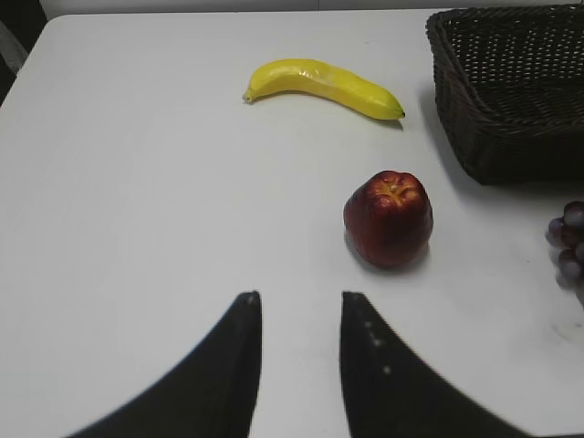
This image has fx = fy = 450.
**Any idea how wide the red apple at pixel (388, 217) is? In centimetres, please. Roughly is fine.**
7

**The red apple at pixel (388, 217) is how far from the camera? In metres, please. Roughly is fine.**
0.33

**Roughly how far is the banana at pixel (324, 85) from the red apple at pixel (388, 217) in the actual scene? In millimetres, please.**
229

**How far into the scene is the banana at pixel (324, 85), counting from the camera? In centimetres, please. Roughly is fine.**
51

